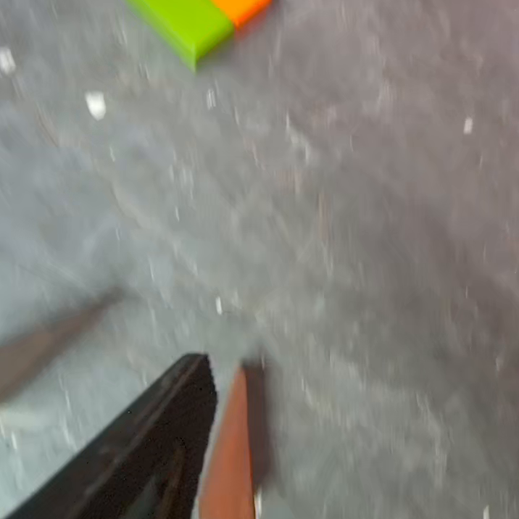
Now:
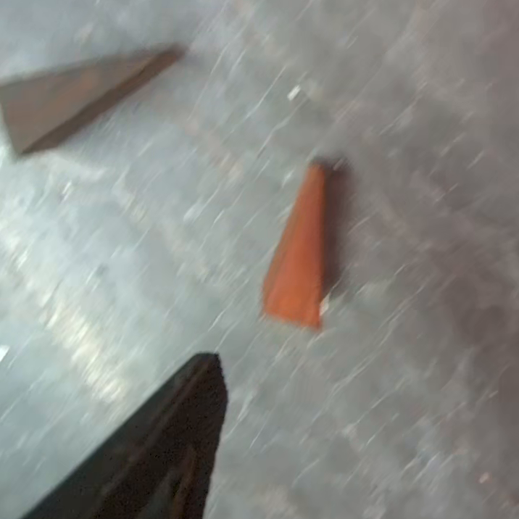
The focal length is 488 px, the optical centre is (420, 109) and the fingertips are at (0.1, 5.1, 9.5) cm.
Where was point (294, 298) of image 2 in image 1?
[229, 501]
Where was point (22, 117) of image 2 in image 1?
out of view
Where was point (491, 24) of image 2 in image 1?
[382, 211]
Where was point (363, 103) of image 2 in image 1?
[280, 302]
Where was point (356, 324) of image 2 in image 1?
[291, 515]
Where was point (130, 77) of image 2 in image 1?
[75, 324]
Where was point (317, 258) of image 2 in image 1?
[247, 456]
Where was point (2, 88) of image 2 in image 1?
out of view
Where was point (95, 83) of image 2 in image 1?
[45, 337]
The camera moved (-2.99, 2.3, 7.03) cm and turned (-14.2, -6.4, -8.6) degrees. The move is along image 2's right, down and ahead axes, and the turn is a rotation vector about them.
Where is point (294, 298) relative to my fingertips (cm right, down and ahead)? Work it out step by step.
In image 1: (229, 501)
Lens distortion: small
Without the rotation = (229, 501) rotated by (14.2, 6.4, 8.6) degrees = (272, 300)
Shift in x = 272 - 294 = -22 px
Pixels from centre = 272 - 420 = -148 px
Depth = (focal length * move right - pixels from centre * move ahead) / shift = (488 * (-2.99) - (-148) * 7.03) / (-22) = (-1459.12 - (-1040.44)) / (-22) = -418.68 / (-22) = 19.0 cm
Right of the camera ≈ -4.9 cm
Down from the camera ≈ 6.9 cm
Offset = (right, down, depth) - fingertips = (-4.9, 6.9, 19.0) - (0.1, 5.1, 9.5) = (-5.0, 1.8, 9.5) cm
Between the fingers? no
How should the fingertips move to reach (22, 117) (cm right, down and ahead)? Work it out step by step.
In image 1: out of view, so can't triangulate
Depth ≈ 16.9 cm
Right of the camera = (x - centre x) * depth / focal length = (22 - 420) * 16.9 / 488 = -13.8 cm
Down from the camera = (y - centre y) * depth / focal length = (117 - 109) * 16.9 / 488 = 0.3 cm
Offset = (right, down, depth) - fingertips = (-13.8, 0.3, 16.9) - (0.1, 5.1, 9.5) = (-13.9, -4.8, 7.4) cm
Between the fingers? no
